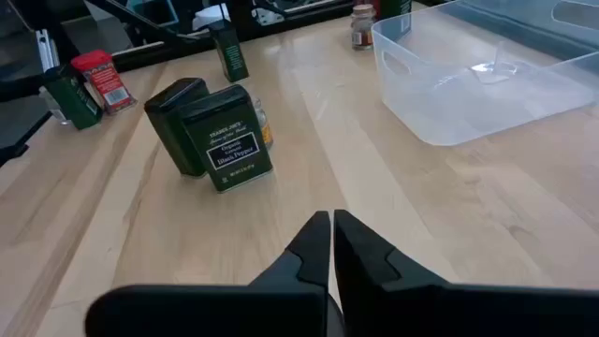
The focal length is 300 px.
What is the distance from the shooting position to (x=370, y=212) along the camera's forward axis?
0.235 metres

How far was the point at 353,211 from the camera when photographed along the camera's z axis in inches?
9.41

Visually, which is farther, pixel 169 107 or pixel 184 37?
pixel 184 37

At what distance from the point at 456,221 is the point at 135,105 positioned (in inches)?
19.18

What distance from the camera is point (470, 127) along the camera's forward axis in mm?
277

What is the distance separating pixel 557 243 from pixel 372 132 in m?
0.175

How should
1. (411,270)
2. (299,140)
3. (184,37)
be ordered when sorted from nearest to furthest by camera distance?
1. (411,270)
2. (299,140)
3. (184,37)

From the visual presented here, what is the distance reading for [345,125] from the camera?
33.2 centimetres

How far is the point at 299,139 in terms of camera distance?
0.328 m

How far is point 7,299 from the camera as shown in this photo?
0.774 feet

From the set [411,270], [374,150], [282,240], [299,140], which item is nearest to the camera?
[411,270]

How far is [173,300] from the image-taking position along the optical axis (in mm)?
35

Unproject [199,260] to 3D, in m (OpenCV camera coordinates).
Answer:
(-0.077, 0.069, 0.230)

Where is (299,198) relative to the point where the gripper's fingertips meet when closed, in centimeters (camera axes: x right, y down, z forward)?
(-1.3, 0.7, 15.1)

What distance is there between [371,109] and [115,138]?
1.121 feet

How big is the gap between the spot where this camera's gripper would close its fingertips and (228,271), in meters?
0.137

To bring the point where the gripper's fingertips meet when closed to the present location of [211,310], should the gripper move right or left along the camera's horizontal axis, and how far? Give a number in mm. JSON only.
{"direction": "left", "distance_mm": 21}

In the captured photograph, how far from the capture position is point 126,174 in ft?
1.111

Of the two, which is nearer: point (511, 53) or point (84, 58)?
point (511, 53)

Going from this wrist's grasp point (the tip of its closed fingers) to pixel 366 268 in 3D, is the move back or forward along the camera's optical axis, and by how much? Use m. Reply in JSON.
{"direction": "back", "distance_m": 0.044}

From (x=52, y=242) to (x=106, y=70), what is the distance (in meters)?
0.277

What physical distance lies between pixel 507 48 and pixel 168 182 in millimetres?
457

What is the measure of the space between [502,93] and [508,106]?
0.018 metres

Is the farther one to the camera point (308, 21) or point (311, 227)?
point (308, 21)

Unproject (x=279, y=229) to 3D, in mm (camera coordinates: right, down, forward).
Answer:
(-17, 47, 239)

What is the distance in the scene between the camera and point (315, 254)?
0.070m

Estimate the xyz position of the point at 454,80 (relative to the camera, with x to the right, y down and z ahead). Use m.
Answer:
(0.126, -0.074, 0.249)
